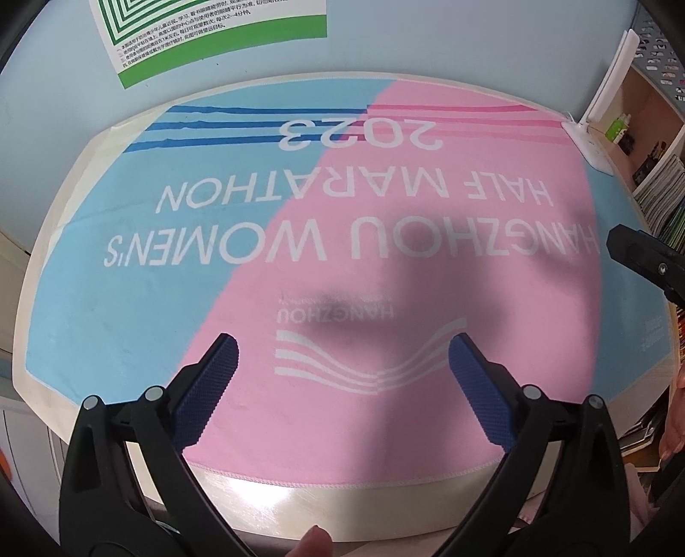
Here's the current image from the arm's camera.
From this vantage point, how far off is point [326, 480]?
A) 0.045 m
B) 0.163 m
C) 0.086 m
B) 0.163 m
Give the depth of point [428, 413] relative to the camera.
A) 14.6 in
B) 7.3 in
B) 7.3 in
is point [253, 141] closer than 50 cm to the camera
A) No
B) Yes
B) Yes
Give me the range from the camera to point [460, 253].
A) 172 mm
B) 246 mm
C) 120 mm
B) 246 mm
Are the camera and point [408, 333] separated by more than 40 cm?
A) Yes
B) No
B) No
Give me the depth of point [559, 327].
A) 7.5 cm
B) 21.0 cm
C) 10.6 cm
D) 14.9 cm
B) 21.0 cm
